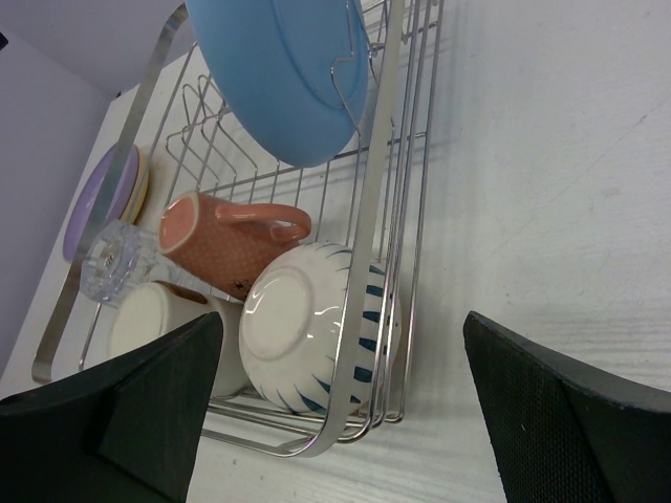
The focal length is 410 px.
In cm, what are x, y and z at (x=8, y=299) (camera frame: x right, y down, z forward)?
(-58.3, 7.1, 70.8)

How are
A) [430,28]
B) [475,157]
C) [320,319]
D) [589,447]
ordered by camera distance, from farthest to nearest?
[430,28]
[475,157]
[320,319]
[589,447]

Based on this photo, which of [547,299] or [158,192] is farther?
[158,192]

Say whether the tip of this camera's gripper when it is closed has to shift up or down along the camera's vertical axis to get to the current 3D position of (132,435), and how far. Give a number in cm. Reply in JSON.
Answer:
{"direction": "down", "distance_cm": 1.8}

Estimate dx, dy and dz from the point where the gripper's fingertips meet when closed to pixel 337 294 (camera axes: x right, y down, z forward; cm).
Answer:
(-0.2, 0.2, 7.3)

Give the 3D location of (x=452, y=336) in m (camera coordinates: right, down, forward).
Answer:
(0.067, 0.048, 0.254)

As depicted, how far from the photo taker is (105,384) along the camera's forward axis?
0.080 meters

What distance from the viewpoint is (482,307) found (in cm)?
25.0

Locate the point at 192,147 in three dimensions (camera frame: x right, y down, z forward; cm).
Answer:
(-20.7, -15.2, 56.2)

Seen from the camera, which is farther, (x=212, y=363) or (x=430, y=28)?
(x=430, y=28)

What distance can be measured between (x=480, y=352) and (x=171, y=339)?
9.3 cm

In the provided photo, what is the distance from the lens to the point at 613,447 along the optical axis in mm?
69

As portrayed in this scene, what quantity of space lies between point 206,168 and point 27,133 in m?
0.486

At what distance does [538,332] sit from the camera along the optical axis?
22.6cm

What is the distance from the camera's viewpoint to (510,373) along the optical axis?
110 millimetres

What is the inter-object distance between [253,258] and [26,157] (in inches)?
28.45

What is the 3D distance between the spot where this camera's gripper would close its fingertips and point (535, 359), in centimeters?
7.0

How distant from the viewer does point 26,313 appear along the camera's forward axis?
726 millimetres

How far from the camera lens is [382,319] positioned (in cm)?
21.8

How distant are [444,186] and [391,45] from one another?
0.355 feet

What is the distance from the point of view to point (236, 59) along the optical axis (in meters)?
0.217

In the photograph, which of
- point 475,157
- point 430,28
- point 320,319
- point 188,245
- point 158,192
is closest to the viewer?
point 320,319

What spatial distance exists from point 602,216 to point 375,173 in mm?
133

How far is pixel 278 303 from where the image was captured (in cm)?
23.8

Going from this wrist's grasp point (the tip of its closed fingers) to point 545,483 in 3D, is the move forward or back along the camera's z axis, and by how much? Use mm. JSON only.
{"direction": "back", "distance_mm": 58}

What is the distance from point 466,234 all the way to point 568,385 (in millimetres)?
199

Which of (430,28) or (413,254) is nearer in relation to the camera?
(413,254)
